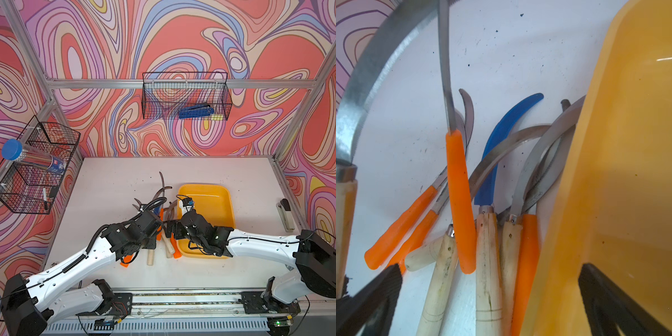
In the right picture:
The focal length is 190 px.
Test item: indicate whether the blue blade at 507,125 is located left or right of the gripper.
Right
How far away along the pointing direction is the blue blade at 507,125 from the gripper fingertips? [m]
0.191 metres
